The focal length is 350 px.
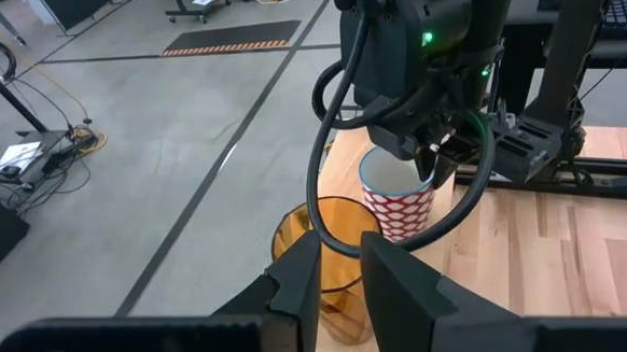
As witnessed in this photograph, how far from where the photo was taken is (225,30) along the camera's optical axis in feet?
12.348

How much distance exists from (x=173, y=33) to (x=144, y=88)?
1.160 meters

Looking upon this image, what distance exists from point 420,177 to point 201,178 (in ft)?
6.592

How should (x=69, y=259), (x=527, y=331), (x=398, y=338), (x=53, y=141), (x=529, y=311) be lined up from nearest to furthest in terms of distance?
1. (x=527, y=331)
2. (x=398, y=338)
3. (x=529, y=311)
4. (x=69, y=259)
5. (x=53, y=141)

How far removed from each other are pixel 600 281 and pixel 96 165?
9.580 ft

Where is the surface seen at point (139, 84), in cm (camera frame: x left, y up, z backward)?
(168.3, 88.5, -334.9)

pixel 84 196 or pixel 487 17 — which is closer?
pixel 487 17

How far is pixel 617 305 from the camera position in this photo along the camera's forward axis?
46.7cm

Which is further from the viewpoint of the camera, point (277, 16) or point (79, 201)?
point (277, 16)

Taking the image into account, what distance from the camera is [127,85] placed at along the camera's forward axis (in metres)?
3.385

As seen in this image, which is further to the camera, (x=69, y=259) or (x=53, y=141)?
(x=53, y=141)

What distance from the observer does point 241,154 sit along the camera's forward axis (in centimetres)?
228.0

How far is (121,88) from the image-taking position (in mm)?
3365

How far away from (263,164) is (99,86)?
2441mm

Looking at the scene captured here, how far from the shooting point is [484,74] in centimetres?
27.1

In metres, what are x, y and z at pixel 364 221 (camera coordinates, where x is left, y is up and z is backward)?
(-0.043, -0.038, -0.295)

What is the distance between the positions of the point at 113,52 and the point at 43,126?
1.627 m

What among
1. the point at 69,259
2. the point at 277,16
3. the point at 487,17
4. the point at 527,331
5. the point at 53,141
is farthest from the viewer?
the point at 277,16

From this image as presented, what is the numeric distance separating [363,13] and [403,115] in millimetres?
81

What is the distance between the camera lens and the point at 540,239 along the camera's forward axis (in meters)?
0.554

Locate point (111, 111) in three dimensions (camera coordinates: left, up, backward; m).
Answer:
(1.811, 0.579, -3.092)

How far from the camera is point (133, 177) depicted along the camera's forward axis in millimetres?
2373

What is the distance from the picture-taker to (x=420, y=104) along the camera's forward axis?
263 mm
